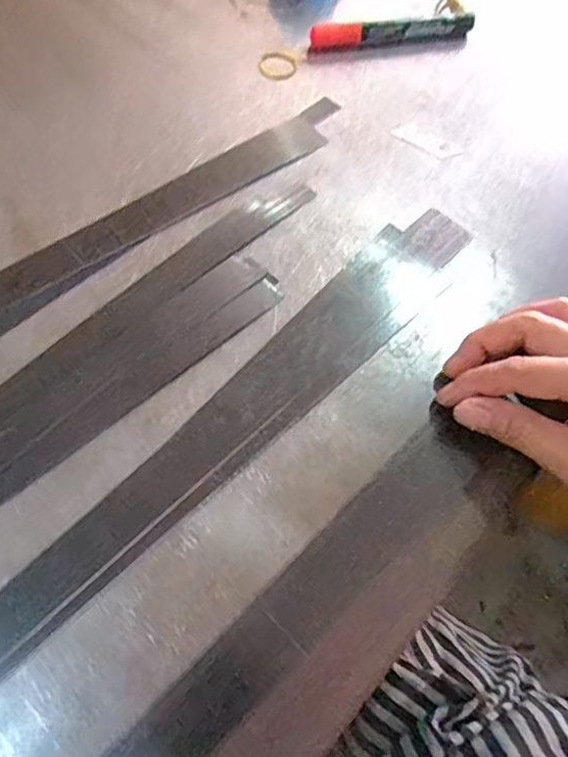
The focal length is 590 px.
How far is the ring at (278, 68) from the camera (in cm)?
45.6
